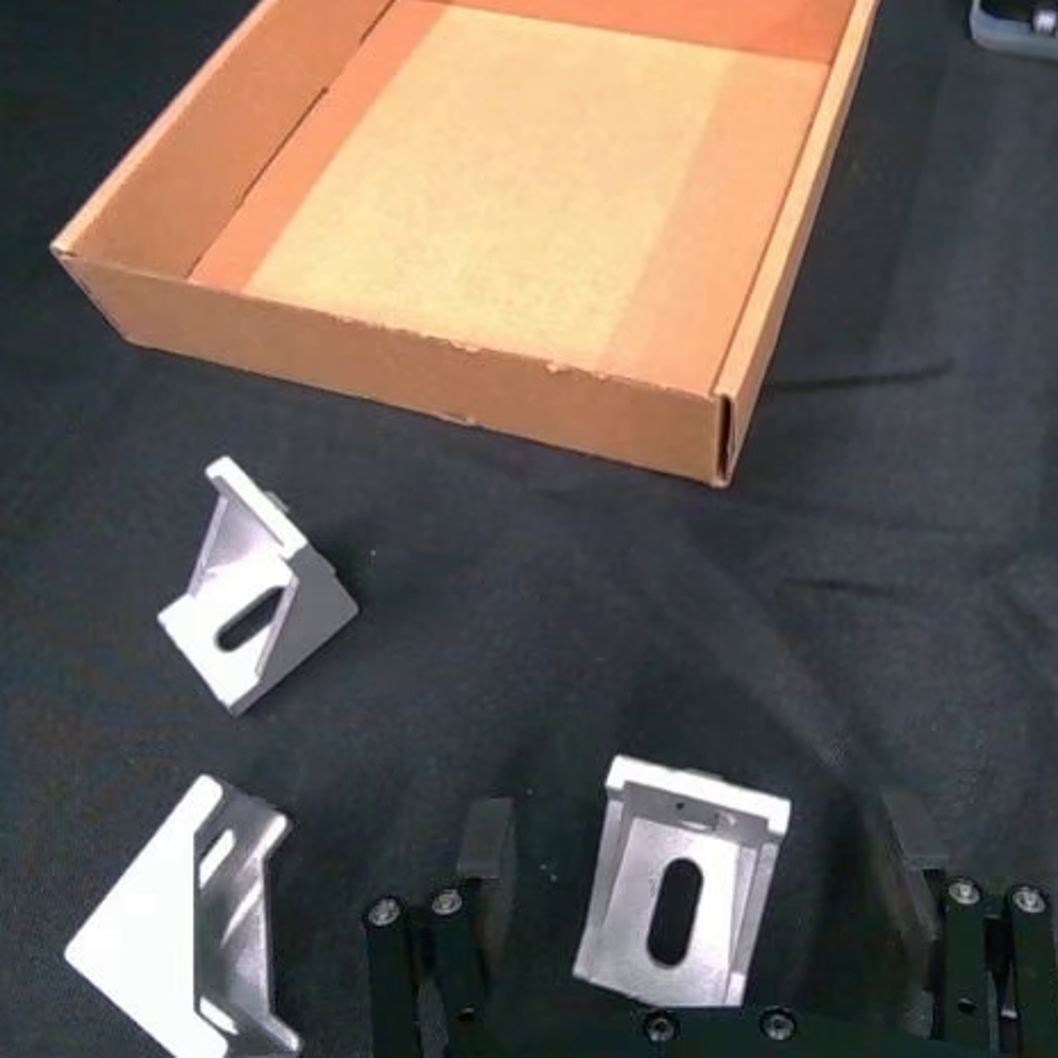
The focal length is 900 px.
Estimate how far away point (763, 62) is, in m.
0.346
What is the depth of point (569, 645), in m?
0.230
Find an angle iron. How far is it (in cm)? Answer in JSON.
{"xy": [676, 899], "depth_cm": 19.6}
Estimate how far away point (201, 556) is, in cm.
22.6
